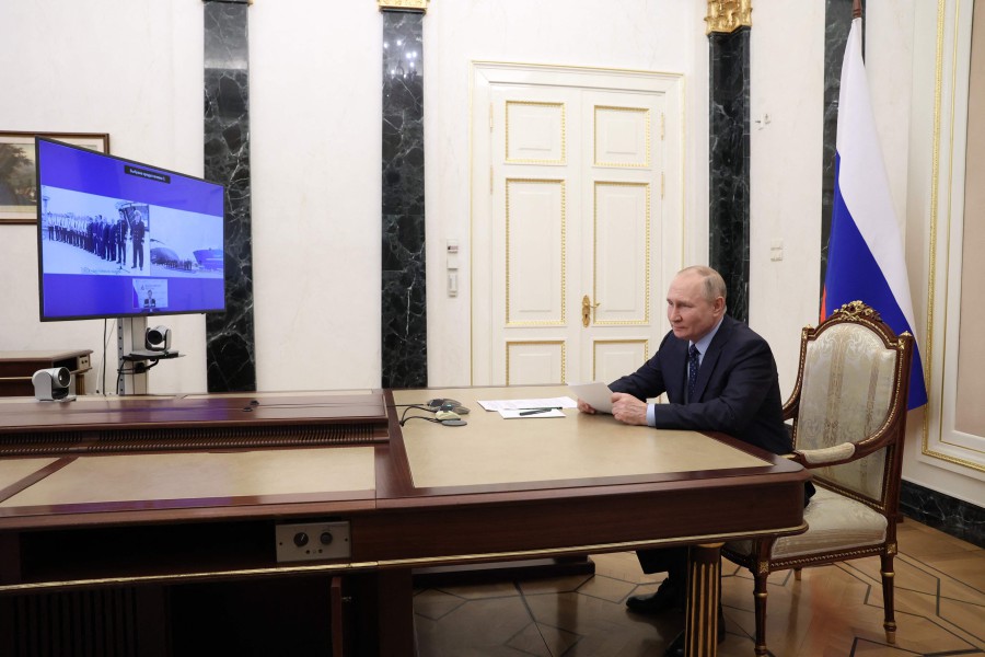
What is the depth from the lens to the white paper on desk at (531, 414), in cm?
209.8
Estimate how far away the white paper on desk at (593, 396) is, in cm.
205.3
